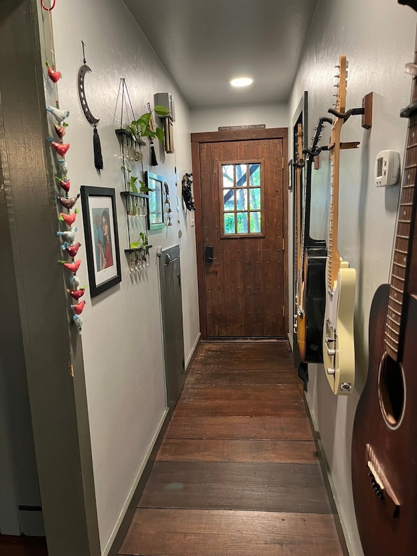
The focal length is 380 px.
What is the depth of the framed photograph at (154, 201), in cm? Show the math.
Opposite edges: (151, 172), (156, 230)
True span ~ 35.1 cm
Span in the image = sqrt((156 - 151)**2 + (230 - 172)**2) = 58 px
Depth = focal length * true span / span in the image = 380 * 35.1 / 58 = 230.0 cm
